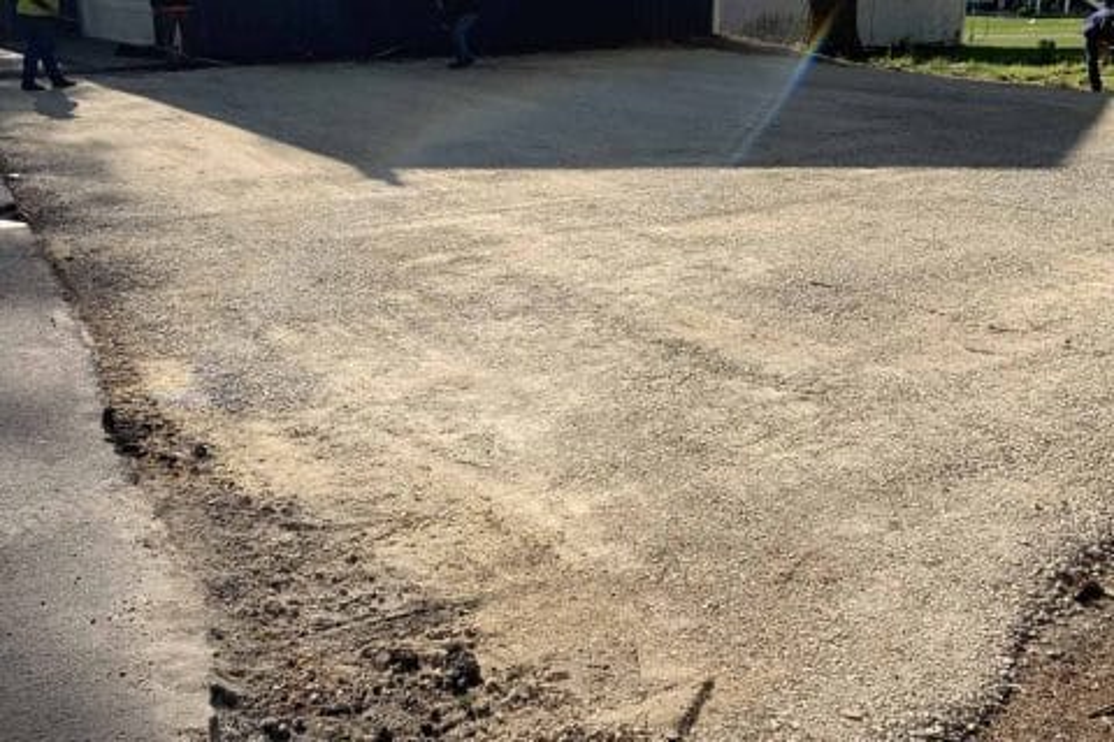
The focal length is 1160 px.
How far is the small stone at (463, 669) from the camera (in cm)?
316.2
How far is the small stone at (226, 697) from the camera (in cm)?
303.7
